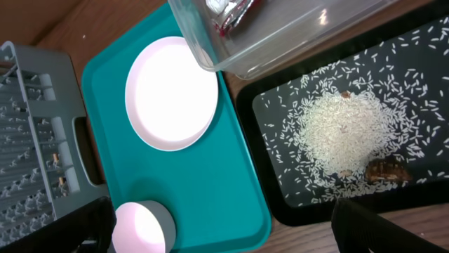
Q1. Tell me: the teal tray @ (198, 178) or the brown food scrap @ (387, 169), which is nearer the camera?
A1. In this photo, of the teal tray @ (198, 178) and the brown food scrap @ (387, 169), the one closer to the camera is the brown food scrap.

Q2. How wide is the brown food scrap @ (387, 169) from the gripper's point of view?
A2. Side to side, the width of the brown food scrap @ (387, 169) is about 2.6 centimetres.

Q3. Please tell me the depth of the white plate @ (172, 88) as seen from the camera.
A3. From where the picture was taken, the white plate @ (172, 88) is about 39.1 centimetres away.

